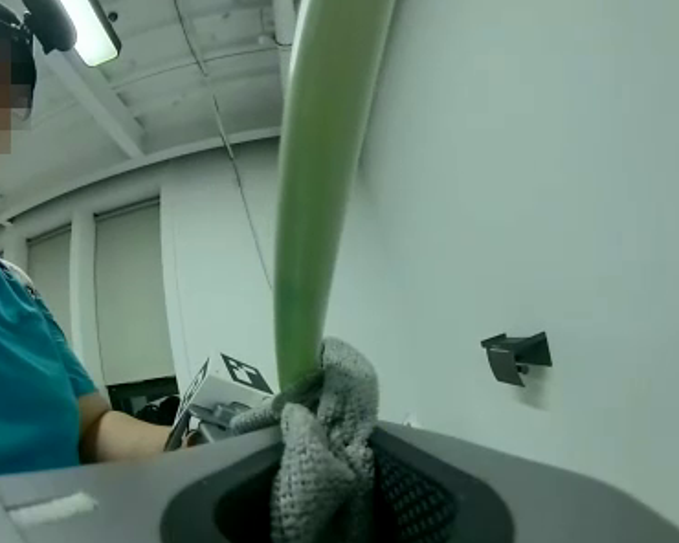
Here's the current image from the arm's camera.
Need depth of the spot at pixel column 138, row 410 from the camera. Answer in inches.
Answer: 70.8 inches
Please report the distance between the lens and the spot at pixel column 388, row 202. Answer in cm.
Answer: 162.3 centimeters
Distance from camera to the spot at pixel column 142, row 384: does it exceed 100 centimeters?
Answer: yep
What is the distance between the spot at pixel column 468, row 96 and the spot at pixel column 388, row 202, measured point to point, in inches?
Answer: 35.9 inches
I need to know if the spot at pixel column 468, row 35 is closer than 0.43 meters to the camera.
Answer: nope
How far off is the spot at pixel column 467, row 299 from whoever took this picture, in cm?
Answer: 97.8 centimeters
